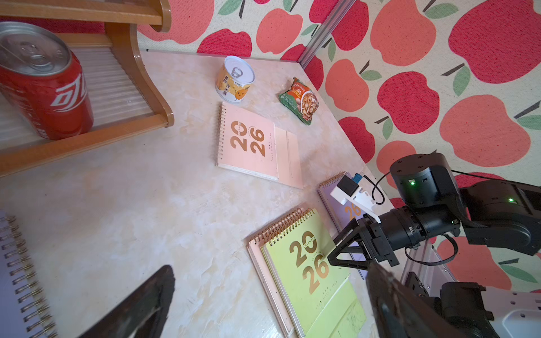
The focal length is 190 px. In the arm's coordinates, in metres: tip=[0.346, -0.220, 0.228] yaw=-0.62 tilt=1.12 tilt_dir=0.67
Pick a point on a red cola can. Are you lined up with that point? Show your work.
Red cola can: at (42, 78)
Going straight down, the gripper lands at: (186, 288)
Offset right in the image ≈ -0.177 m
Offset up in the image ≈ 0.145 m
Image right, in the arm's axes = (cos(yaw), sin(yaw)) = (cos(-0.62), sin(-0.62)) = (0.814, -0.581)
Image up, in the arm's axes = (-sin(yaw), cos(yaw)) = (0.581, 0.814)
Move = offset right · image right + offset up · image up = -0.177 · (0.814, -0.581) + 0.145 · (0.581, 0.814) = (-0.060, 0.221) m
Target = tip + move = (0.346, -0.220) + (-0.060, 0.221) = (0.286, 0.001) m
Distance to move = √((-0.060)² + 0.221²) = 0.229 m
Lined up (within 0.02 m)? 0.229 ≥ 0.02, so no
